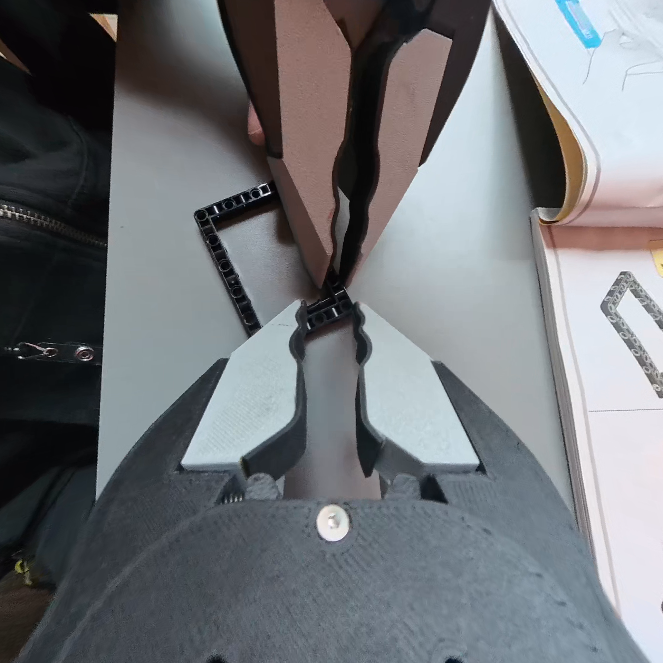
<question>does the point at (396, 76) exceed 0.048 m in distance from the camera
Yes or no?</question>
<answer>Yes.</answer>
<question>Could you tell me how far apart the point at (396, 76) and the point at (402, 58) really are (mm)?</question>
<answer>~5 mm.</answer>
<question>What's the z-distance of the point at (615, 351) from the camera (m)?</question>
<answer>~0.154 m.</answer>
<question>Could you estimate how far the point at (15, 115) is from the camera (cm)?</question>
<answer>~16.1 cm.</answer>
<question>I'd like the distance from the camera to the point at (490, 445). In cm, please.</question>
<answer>~6.8 cm.</answer>
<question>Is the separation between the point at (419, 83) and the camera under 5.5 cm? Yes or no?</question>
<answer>No.</answer>
